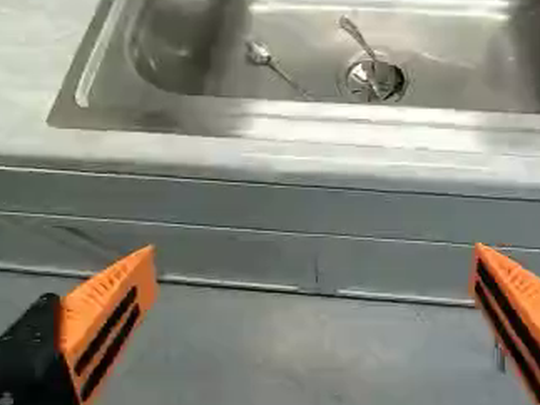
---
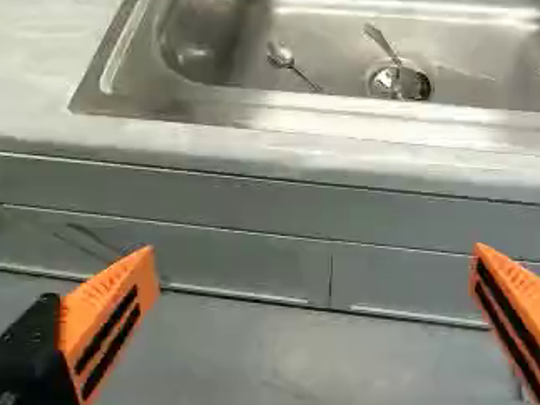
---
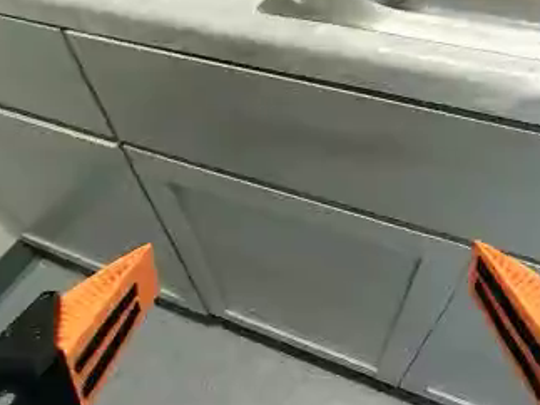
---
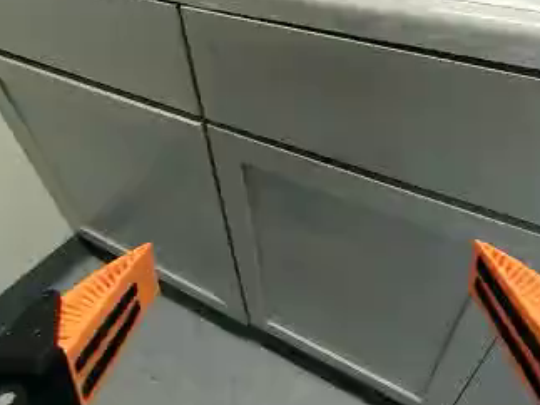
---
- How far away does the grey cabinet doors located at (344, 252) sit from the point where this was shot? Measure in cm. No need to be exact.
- 60 centimeters
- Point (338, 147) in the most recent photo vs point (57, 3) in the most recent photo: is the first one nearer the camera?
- yes
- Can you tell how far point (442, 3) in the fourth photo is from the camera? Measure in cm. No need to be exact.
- 31 centimeters
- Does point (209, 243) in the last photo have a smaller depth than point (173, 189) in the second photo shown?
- no
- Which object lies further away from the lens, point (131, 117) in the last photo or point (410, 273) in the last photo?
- point (131, 117) in the last photo
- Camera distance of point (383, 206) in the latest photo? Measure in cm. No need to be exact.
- 48 centimeters
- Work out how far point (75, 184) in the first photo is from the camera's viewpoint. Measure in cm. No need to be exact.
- 43 centimeters
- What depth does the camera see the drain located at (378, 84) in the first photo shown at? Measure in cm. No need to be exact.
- 61 centimeters
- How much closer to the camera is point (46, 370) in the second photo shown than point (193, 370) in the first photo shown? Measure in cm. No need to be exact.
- 103 centimeters
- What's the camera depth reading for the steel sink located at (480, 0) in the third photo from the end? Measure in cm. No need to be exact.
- 60 centimeters
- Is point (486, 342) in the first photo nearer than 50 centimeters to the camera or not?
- no
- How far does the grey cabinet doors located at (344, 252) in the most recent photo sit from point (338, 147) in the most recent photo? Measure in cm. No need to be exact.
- 20 centimeters
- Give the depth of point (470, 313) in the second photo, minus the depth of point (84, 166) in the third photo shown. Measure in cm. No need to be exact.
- 23 centimeters
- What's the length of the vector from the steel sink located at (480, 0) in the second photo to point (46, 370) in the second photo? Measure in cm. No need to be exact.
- 74 centimeters
